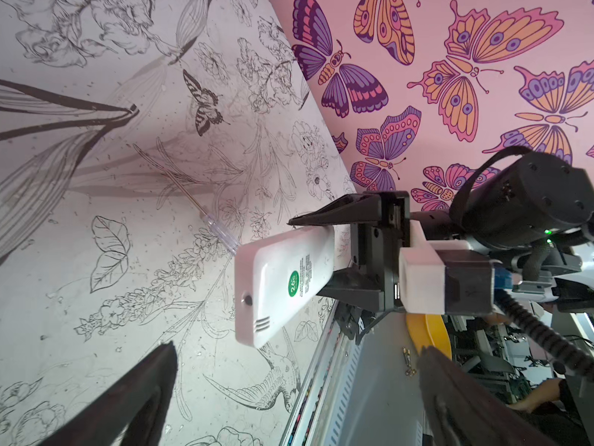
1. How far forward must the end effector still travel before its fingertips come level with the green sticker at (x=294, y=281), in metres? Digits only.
0.067
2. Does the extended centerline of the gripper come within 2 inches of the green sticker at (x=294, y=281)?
Yes.
